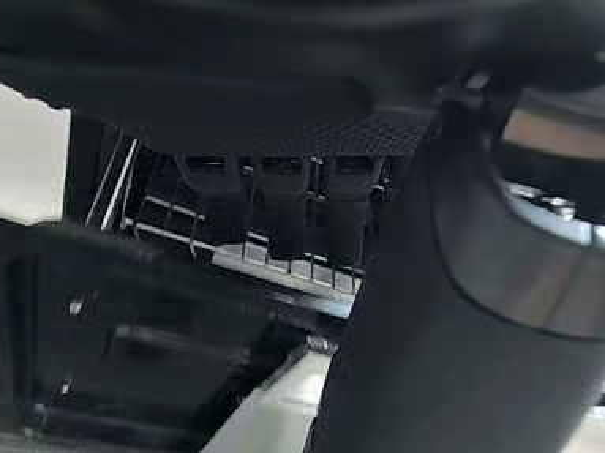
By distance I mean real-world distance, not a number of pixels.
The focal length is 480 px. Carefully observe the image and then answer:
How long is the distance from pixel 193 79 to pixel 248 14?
0.012 meters

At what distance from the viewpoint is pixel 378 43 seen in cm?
5.4

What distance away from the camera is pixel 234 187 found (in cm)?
11.8

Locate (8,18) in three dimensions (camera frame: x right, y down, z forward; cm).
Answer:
(-3.3, -2.3, 5.6)

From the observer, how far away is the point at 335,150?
0.262ft

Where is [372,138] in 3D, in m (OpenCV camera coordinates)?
(0.011, -0.014, 0.074)

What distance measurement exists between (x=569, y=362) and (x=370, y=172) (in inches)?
2.22

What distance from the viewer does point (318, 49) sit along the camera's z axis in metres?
0.056

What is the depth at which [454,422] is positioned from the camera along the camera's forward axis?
68 mm

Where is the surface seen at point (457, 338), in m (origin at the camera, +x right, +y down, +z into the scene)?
(0.021, 0.015, 0.062)

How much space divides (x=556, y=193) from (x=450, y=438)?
39 mm

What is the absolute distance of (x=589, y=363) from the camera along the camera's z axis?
0.196 ft

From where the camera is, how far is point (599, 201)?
0.057 meters

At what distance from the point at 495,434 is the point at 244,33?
0.209ft

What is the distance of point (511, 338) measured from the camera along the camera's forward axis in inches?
2.33

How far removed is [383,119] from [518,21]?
0.021 meters

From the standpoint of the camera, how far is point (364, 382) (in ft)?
0.240
